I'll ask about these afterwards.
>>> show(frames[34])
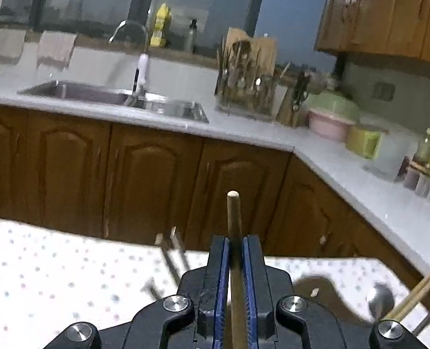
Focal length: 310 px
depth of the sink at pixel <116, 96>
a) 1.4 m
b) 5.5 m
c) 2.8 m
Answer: a
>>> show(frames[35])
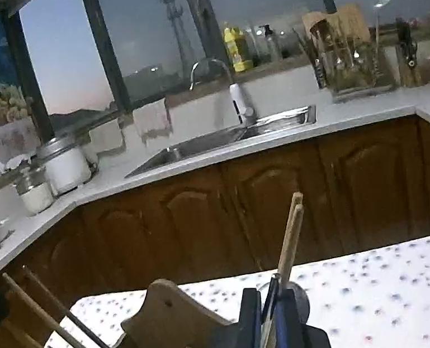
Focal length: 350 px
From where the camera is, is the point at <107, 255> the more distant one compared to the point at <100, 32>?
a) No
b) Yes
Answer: a
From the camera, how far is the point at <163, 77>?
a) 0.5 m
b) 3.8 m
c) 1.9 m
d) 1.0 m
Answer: c
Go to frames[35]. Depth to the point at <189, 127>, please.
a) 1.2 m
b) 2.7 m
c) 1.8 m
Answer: c
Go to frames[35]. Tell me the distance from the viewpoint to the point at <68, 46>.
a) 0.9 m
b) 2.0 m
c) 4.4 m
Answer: b
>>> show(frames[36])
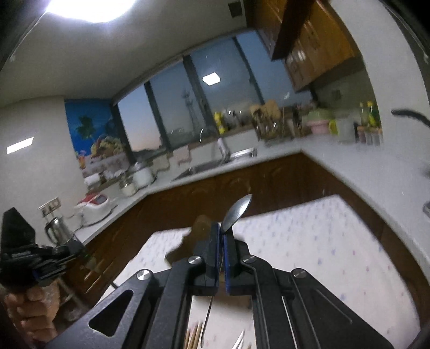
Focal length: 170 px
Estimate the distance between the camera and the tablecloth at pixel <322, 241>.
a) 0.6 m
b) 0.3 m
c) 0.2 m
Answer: b
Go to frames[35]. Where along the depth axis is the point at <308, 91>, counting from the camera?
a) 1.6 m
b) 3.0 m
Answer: a
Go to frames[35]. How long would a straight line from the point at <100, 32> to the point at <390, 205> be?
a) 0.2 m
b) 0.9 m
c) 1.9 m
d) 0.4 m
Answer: c
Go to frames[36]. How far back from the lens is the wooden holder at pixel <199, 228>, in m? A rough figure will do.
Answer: 0.3 m.
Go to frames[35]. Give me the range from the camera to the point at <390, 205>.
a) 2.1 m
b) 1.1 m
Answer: b
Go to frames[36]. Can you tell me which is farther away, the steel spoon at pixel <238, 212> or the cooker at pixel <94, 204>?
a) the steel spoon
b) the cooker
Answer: b
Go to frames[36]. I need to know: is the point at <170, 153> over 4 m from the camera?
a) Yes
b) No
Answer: b
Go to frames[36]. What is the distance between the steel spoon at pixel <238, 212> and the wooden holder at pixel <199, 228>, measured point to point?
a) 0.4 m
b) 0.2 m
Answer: b
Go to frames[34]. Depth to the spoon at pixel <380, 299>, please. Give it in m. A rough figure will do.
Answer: 0.2 m.
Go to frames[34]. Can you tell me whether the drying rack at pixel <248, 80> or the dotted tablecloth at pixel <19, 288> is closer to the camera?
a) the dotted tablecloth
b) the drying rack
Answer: a
